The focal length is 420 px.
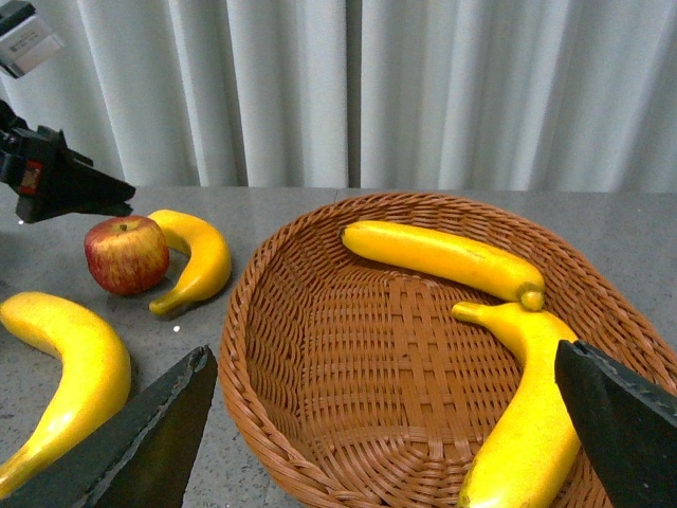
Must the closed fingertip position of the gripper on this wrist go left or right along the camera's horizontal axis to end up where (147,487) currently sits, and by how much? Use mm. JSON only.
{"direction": "left", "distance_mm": 39}

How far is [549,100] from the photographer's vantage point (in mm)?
560

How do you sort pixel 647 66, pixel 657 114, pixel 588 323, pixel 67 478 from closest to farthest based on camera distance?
pixel 67 478
pixel 588 323
pixel 647 66
pixel 657 114

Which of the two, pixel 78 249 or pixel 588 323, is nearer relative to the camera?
pixel 588 323

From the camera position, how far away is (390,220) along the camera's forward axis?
1.382 feet

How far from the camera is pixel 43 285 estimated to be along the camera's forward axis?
0.41 m

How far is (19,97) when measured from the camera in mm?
582

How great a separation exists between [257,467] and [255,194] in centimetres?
44.0

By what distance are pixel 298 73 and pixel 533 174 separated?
37.1cm

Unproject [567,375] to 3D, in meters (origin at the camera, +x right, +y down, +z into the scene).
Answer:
(0.050, 0.025, 0.091)

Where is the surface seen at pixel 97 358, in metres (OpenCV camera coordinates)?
(-0.157, 0.065, 0.272)

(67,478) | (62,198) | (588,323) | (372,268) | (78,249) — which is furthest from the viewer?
(78,249)

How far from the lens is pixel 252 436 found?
0.609 feet

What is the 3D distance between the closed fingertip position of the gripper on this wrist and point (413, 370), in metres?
0.21

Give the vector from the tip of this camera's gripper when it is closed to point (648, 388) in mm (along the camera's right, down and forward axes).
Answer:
(49, 1, -24)

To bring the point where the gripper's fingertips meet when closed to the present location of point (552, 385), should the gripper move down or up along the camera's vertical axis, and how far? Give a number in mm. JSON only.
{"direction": "down", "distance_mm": 47}

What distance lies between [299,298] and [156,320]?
12.8 centimetres

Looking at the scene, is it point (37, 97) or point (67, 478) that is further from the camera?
point (37, 97)

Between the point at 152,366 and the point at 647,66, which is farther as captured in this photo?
the point at 647,66

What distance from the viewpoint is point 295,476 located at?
16.8cm

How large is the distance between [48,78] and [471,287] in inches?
24.94

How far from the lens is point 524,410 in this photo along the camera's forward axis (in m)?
0.22

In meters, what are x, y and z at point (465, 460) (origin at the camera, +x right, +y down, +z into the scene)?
(0.072, 0.114, 0.237)

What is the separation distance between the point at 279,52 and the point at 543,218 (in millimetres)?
419

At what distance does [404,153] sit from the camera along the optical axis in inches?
25.46

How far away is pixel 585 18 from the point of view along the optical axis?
531mm

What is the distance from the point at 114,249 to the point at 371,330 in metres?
0.23
